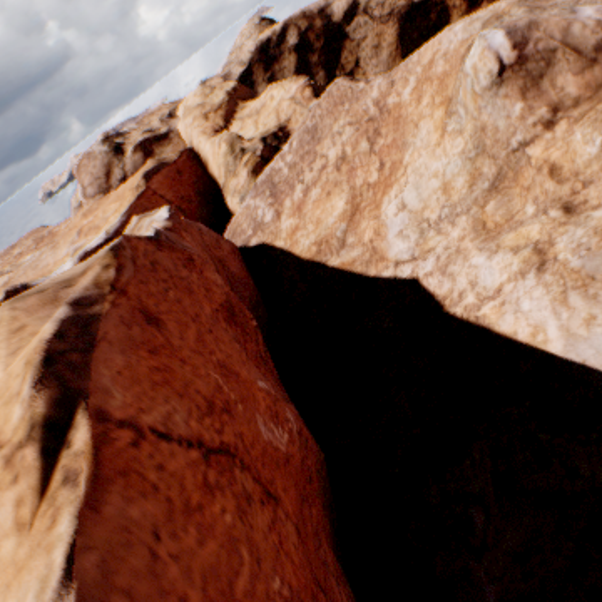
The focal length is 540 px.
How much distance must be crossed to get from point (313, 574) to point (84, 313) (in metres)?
4.78

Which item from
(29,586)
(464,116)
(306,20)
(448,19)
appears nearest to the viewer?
(29,586)

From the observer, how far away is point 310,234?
23.3 metres

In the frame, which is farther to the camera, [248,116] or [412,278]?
[248,116]

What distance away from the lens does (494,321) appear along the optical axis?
45.0 feet

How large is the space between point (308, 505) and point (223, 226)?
32102 mm

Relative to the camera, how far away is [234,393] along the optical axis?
27.0 ft

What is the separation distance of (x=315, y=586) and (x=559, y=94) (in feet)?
51.3

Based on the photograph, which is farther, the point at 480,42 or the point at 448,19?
the point at 448,19

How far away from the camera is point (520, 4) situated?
1960 cm

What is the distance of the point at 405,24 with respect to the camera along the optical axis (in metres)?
45.5

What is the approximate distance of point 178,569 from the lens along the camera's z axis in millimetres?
4586

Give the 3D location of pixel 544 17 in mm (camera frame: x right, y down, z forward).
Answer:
(7539, -8587, 16814)

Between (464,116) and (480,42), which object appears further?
(464,116)

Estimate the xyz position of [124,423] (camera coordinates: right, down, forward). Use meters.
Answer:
(-1.74, 1.28, 5.65)

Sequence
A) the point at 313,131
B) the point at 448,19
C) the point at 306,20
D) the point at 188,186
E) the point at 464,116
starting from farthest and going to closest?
1. the point at 306,20
2. the point at 448,19
3. the point at 188,186
4. the point at 313,131
5. the point at 464,116

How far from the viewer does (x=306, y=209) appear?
2393 centimetres

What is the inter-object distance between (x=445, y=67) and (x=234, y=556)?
20.1 meters

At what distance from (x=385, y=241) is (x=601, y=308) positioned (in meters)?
9.47

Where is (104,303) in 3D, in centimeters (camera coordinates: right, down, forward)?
(-259, 10, 786)

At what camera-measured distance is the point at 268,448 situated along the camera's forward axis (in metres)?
8.26

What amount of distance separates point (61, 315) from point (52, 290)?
1301mm

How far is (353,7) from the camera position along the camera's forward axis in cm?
4693
